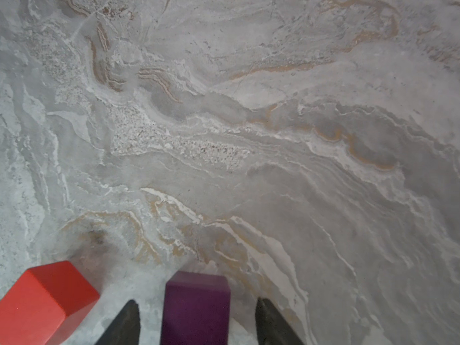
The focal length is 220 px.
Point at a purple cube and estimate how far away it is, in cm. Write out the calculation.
Location: (194, 337)
Endpoints: (163, 314), (229, 320)
Span in pixels = √((229 − 163)² + (320 − 314)²) = 66 px
Physical span ≈ 2.6 cm
Depth = focal length × physical span / span in pixels = 220 × 2.6 / 66 = 8.7 cm
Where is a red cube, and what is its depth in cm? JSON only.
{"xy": [51, 297], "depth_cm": 9.9}
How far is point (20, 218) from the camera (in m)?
0.141
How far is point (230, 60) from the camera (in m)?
0.149
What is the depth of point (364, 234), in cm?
12.1
